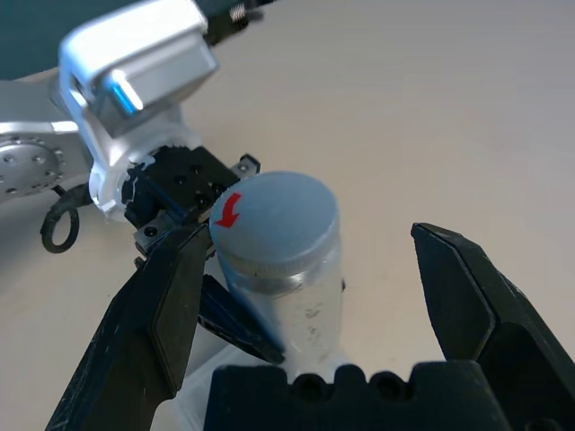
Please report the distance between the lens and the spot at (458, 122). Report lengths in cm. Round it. That's 46 centimeters.
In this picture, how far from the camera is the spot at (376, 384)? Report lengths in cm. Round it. Estimated at 6 centimeters.
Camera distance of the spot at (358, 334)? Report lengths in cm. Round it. 28 centimeters, roughly.
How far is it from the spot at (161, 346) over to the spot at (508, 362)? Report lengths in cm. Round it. Estimated: 8 centimeters.
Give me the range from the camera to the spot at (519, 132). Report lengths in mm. Roughly 439 millimeters from the viewpoint.
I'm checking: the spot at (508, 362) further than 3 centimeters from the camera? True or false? True.
